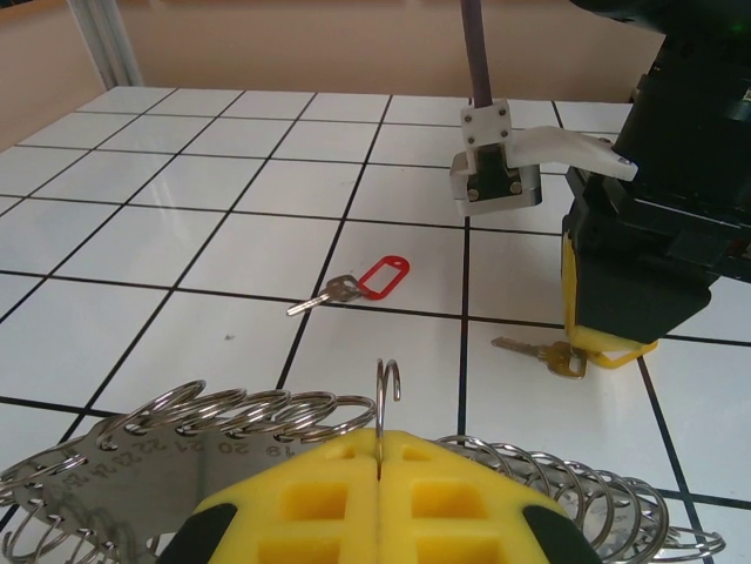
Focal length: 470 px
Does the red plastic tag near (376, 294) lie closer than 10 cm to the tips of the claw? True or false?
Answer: False
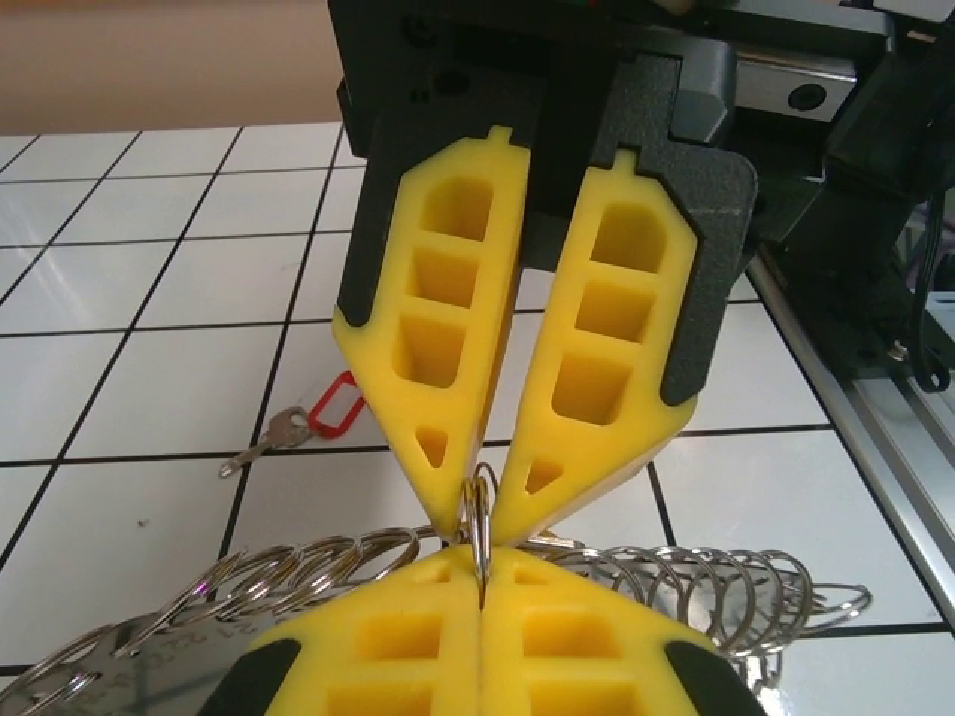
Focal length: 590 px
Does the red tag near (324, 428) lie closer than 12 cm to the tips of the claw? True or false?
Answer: False
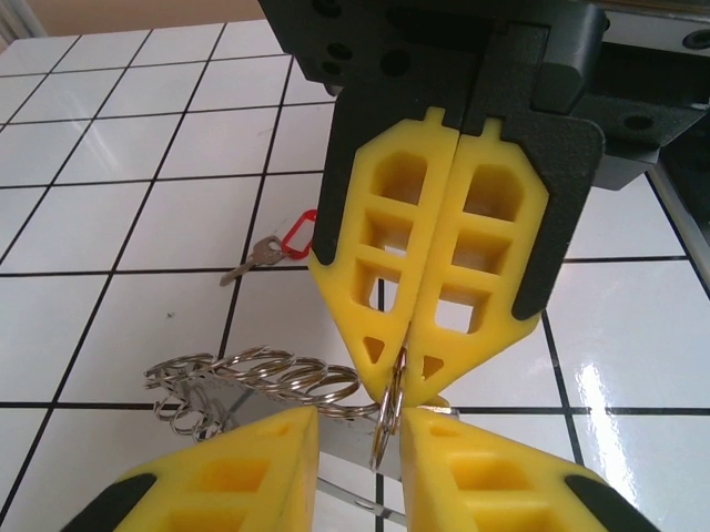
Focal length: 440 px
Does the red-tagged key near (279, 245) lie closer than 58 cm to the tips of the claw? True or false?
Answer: True
